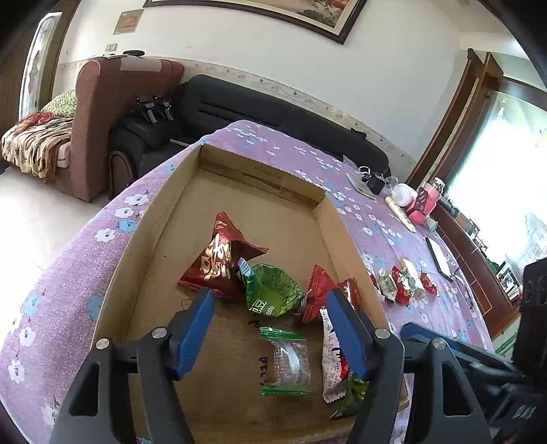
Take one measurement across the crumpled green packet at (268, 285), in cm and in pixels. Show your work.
True size: about 3.5 cm
Opposite edges: (262, 314), (273, 266)
Size in pixels = sqrt((273 - 262)^2 + (314 - 266)^2) = 49 px
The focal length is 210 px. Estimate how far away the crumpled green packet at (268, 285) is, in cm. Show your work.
Depth = focal length * true size / size in pixels = 210 * 3.5 / 49 = 15.0 cm
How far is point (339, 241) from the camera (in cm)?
25.6
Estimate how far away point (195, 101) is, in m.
1.25
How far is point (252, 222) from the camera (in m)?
0.24
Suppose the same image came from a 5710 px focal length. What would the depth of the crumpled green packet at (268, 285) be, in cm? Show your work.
Depth = focal length * true size / size in pixels = 5710 * 3.5 / 49 = 407.9 cm
